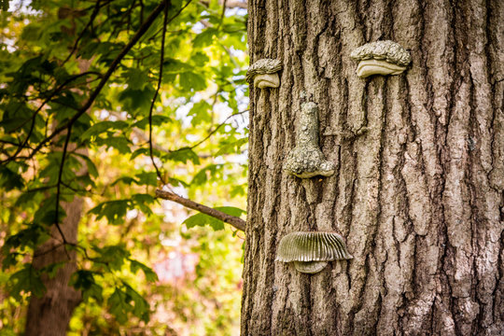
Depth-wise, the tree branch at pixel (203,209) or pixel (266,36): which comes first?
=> Pixel (266,36).
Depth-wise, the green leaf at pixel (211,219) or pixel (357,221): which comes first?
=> Pixel (357,221).
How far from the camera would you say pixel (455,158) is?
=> Approx. 621 mm.
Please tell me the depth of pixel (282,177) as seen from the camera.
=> Approx. 704 mm.
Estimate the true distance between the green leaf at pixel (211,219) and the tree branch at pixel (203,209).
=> Approx. 129 mm.
